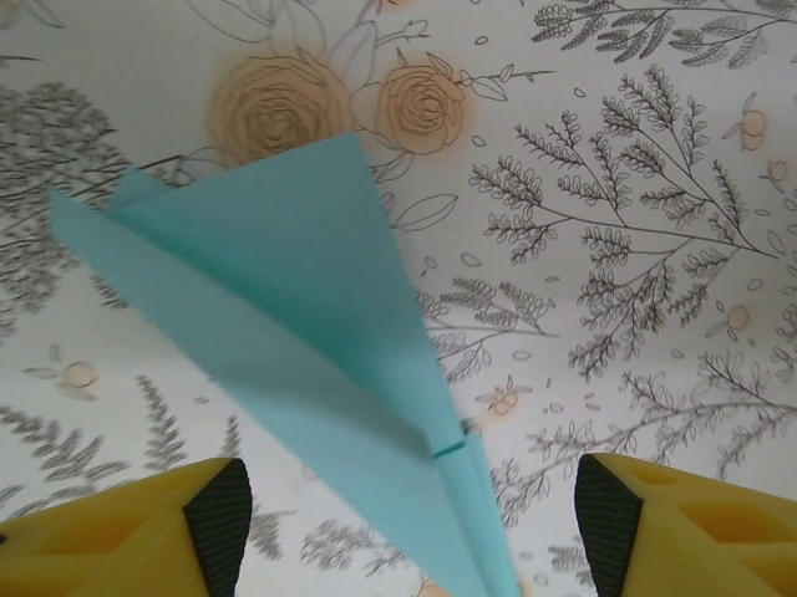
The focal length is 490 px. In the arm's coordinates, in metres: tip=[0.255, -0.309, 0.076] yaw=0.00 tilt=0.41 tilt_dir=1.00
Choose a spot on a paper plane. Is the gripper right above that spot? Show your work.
Paper plane: at (311, 323)
Where the gripper would land: (367, 391)
Error right in the picture ≈ -0.016 m
Error up in the picture ≈ 0.022 m
Picture right, in the arm's axes = (cos(yaw), sin(yaw)) = (cos(0.00), sin(0.00)) = (1.000, 0.000)
Picture up, in the arm's axes = (-sin(yaw), cos(yaw)) = (0.000, 1.000)
Move = error right * picture right + error up * picture up = -0.016 * (1.000, 0.000) + 0.022 * (0.000, 1.000) = (-0.016, 0.022) m
Target = tip + move = (0.255, -0.309) + (-0.016, 0.022) = (0.239, -0.287) m
Distance to move = sqrt((-0.016)^2 + 0.022^2) = 0.027 m
Lined up (within 0.02 m)? 0.027 >= 0.02, so no
